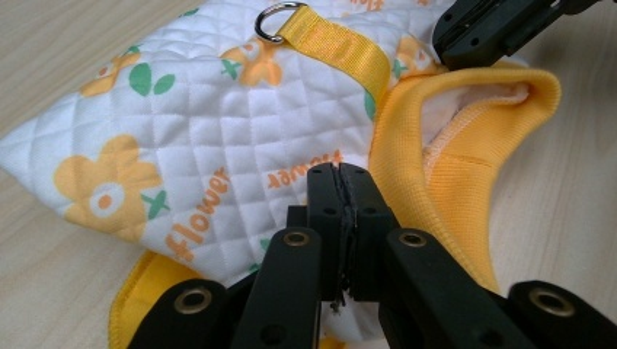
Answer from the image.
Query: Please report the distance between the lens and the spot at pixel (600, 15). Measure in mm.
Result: 237
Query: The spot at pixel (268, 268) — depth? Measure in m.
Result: 0.062
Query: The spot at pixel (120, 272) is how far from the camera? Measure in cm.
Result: 12.3
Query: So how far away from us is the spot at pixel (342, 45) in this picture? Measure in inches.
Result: 4.0
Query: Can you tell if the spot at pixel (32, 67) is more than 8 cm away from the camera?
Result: Yes
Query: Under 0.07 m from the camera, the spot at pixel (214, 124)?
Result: No
